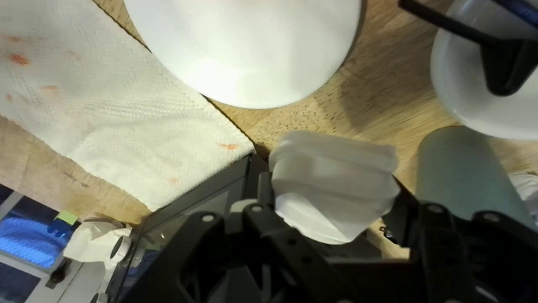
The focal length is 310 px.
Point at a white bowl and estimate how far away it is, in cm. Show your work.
Pixel: (254, 51)
Endpoints: (154, 54), (346, 54)
Span in the image = 346 − 154 = 192 px
True span ≈ 16.0 cm
Depth = focal length × true span ÷ span in the image = 310 × 16.0 ÷ 192 = 25.8 cm
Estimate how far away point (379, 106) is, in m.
0.280
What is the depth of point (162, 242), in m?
0.384
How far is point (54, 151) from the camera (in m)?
0.461
